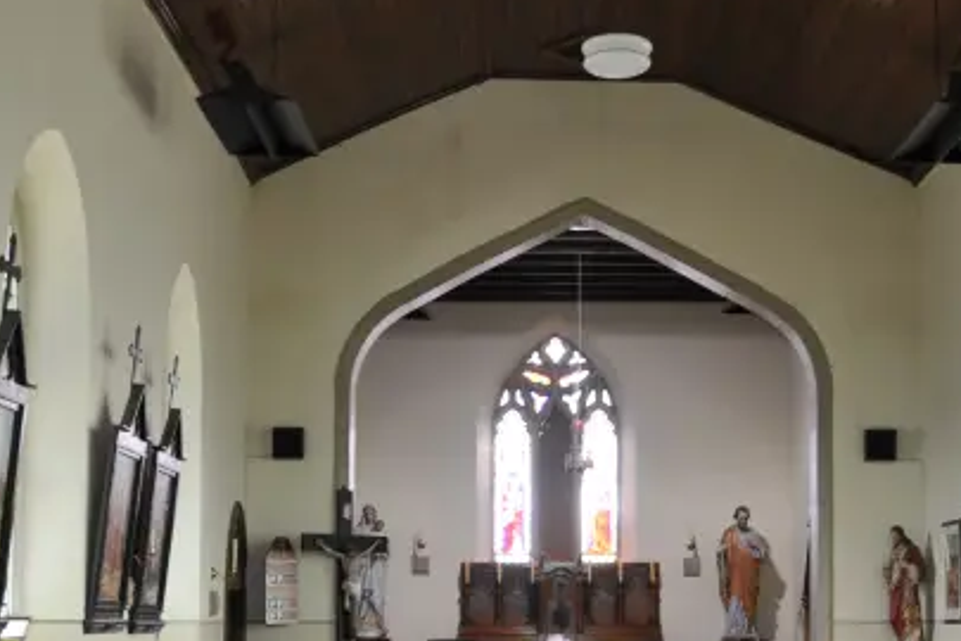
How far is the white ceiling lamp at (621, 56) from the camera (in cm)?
1031.2
